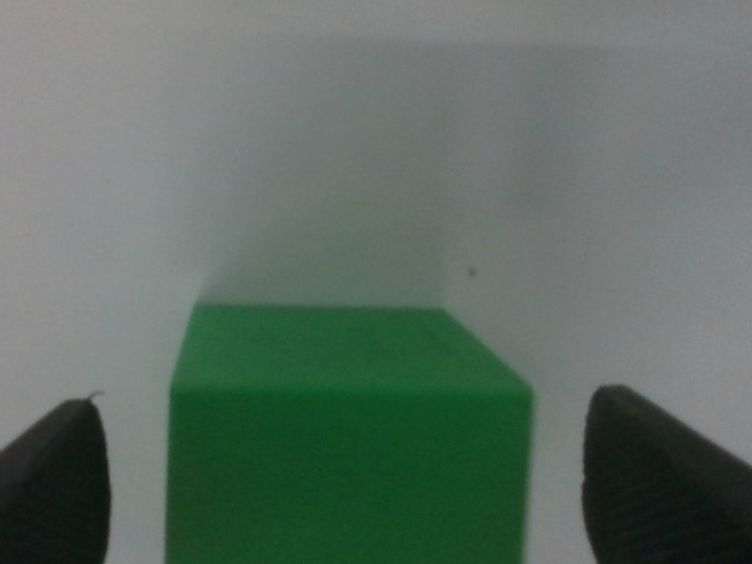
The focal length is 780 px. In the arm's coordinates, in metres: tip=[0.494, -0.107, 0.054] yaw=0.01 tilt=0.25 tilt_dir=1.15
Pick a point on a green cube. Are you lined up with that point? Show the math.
Green cube: pixel (350, 435)
Going straight down, the gripper lands at: (351, 444)
Gap right in the picture ≈ -0.001 m
Gap up in the picture ≈ 0.004 m
Picture right, in the arm's axes = (cos(yaw), sin(yaw)) = (cos(0.01), sin(0.01)) = (1.000, 0.010)
Picture up, in the arm's axes = (-sin(yaw), cos(yaw)) = (-0.010, 1.000)
Move = gap right × picture right + gap up × picture up = -0.001 × (1.000, 0.010) + 0.004 × (-0.010, 1.000) = (-0.001, 0.004) m
New position = tip + move = (0.494, -0.107) + (-0.001, 0.004) = (0.493, -0.103) m
Distance to move = √((-0.001)² + 0.004²) = 0.004 m
Lined up (within 0.02 m)? 0.004 < 0.02, so yes
